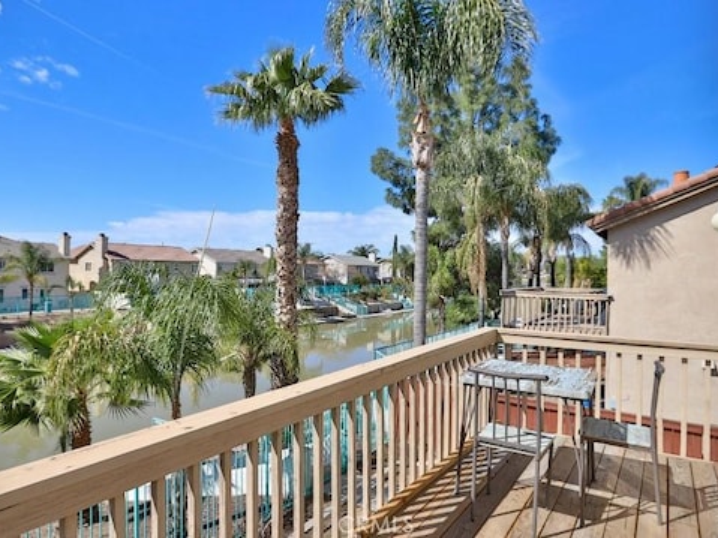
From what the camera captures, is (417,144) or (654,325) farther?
(417,144)

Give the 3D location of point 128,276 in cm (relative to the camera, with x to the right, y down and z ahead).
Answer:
(-330, 10, 683)

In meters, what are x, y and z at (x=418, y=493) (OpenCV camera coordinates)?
(0.32, 1.21, 2.70)

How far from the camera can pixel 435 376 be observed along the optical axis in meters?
2.92

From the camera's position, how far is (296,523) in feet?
5.96

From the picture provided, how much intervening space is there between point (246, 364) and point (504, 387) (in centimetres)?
662

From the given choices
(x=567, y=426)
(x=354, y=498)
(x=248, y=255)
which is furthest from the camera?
(x=248, y=255)

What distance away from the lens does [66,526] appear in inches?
38.9

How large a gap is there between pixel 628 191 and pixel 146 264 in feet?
128

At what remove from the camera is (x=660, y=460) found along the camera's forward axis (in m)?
3.43

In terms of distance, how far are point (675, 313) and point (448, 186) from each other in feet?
35.3

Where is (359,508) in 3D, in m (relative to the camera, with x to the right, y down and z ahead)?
(0.00, 1.18, 2.45)

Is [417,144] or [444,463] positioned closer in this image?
[444,463]

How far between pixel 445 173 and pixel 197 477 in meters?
18.5

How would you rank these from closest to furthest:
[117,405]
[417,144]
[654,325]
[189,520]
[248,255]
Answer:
[189,520] → [117,405] → [654,325] → [417,144] → [248,255]

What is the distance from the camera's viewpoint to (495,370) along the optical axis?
8.59 feet

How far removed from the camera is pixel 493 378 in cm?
256

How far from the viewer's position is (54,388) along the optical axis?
566cm

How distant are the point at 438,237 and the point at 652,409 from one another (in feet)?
70.6

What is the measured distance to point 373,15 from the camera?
8.58 meters

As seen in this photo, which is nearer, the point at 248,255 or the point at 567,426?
the point at 567,426

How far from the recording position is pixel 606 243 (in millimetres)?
9231

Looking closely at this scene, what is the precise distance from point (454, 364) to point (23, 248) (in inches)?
1426
